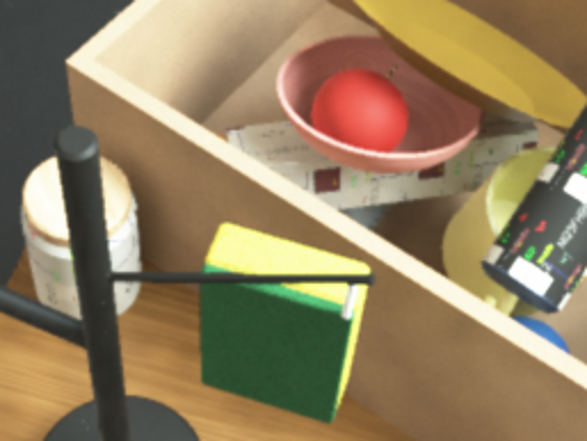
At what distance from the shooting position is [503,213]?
849 millimetres

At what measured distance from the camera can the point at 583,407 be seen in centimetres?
65.2

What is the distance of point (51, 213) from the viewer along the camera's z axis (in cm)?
75.0

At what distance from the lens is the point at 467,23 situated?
2.841ft

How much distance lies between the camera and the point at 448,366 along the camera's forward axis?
2.325 feet

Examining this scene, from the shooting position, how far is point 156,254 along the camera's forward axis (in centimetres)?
84.9

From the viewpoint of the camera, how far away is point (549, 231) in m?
0.68
